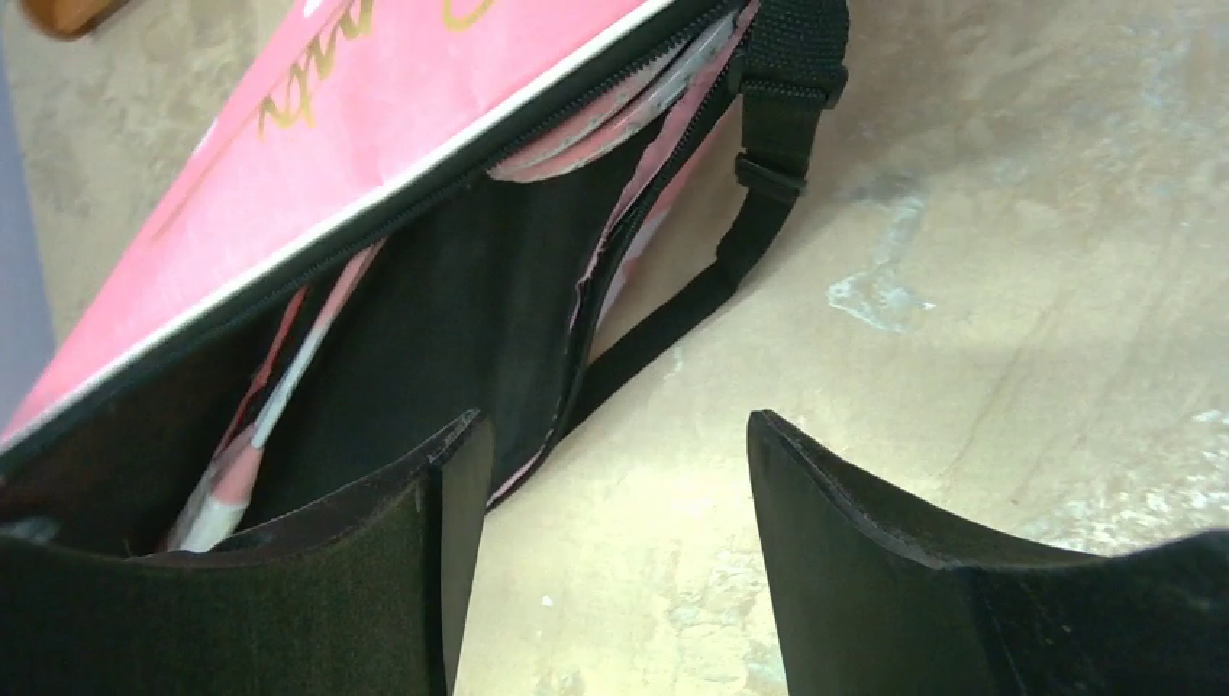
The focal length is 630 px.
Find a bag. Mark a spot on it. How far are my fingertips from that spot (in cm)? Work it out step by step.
Where the fingertips would meet: pixel (619, 422), depth ≈ 15.0 cm
Bag: pixel (335, 213), depth ≈ 15.9 cm
Forward = object depth - fingertip depth = 15.9 - 15.0 = 0.9 cm
Right of the fingertips ≈ -7.2 cm
Down from the fingertips ≈ -5.2 cm
Distance = sqrt(forward^2 + right^2 + down^2) = sqrt(0.9^2 + (-7.2)^2 + (-5.2)^2) = 8.9 cm
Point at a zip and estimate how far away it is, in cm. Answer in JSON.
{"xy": [160, 358], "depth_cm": 19.0}
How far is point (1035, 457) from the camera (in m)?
0.215
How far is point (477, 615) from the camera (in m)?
0.363
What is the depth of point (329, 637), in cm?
6.7
